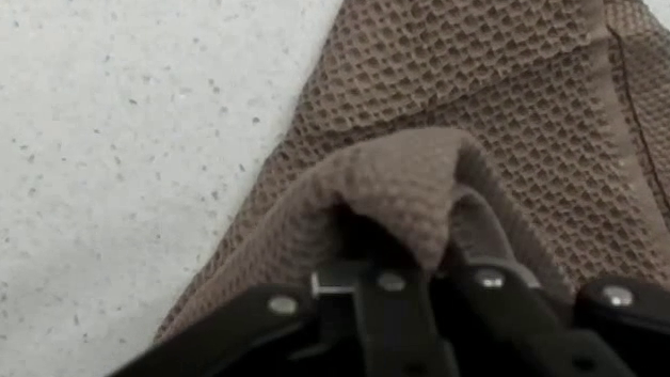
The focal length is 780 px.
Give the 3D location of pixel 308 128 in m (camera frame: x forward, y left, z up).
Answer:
(0.265, 0.009, 0.020)

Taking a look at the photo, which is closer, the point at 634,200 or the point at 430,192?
the point at 430,192

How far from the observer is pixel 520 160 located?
0.893 feet

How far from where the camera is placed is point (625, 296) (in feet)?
0.41

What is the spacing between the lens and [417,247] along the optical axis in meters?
0.14

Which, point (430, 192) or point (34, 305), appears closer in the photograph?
point (430, 192)

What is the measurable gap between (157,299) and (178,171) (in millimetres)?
47

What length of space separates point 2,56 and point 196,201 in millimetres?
84

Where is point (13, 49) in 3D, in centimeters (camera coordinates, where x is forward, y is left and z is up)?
(25.7, 11.0, 4.8)

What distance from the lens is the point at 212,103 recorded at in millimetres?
268

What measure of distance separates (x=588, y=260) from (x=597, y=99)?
0.06m

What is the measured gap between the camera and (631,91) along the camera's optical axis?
27.9cm

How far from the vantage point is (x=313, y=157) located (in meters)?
0.27

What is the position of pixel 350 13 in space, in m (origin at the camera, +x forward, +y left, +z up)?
(0.259, -0.005, 0.058)

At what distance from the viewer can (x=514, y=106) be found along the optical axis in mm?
269

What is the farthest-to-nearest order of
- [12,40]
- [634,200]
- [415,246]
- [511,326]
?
[634,200] → [12,40] → [415,246] → [511,326]

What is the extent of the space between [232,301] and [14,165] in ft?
0.57

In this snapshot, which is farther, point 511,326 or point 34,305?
point 34,305

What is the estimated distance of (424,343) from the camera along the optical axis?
10.5cm

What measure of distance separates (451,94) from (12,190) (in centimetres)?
15.5

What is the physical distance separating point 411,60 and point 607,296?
147mm

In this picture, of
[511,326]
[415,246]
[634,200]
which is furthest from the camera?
[634,200]

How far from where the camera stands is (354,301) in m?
0.12
